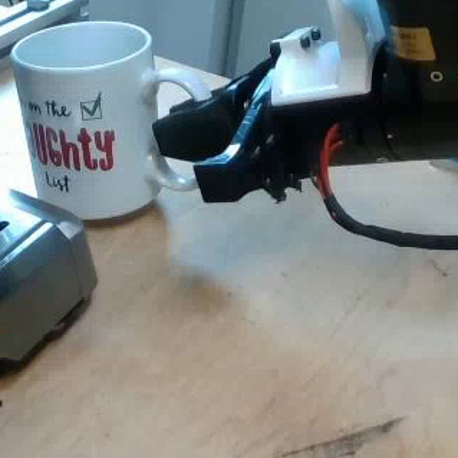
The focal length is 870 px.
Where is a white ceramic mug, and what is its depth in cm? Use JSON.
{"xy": [82, 127], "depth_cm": 47.4}
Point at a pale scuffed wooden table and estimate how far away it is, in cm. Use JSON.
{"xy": [262, 421], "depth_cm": 41.1}
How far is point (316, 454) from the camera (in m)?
0.397
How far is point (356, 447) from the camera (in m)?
0.402
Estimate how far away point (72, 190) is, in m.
0.504
